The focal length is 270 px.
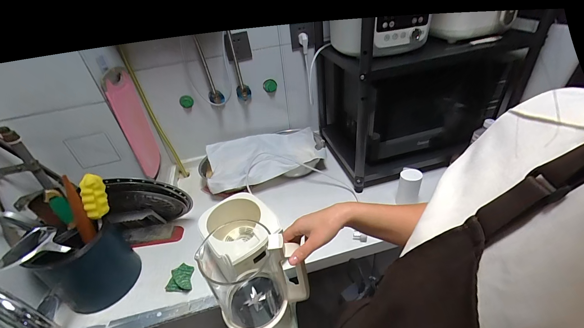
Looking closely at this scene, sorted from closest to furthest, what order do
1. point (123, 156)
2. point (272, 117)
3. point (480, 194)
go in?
point (480, 194), point (123, 156), point (272, 117)

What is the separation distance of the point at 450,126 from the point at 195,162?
95.5 centimetres

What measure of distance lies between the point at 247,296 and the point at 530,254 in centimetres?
49.5

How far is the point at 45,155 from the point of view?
72.7 cm

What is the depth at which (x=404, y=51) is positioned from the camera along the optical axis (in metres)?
0.696

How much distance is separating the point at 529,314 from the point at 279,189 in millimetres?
819

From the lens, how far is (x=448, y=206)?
26.9 cm

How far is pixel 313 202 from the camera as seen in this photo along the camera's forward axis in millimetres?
993

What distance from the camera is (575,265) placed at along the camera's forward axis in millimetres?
163

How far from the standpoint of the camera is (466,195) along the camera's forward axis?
262 mm

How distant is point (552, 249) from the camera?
0.179 metres

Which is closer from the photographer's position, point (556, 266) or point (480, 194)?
point (556, 266)

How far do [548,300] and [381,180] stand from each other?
29.70 inches

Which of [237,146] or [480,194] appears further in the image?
[237,146]

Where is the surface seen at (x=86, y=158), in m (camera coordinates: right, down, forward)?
(-0.579, -0.016, 0.762)

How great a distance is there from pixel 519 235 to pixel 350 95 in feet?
2.595

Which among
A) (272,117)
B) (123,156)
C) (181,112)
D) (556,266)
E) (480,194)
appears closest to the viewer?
(556,266)

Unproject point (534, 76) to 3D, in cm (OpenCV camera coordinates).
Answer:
(71.1, -25.7, 79.4)

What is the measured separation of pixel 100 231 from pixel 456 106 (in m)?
1.095

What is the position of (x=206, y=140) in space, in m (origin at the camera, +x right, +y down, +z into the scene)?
(-0.373, -0.104, 1.176)

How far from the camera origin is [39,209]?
601mm

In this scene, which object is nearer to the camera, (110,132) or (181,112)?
(110,132)

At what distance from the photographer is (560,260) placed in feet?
0.564
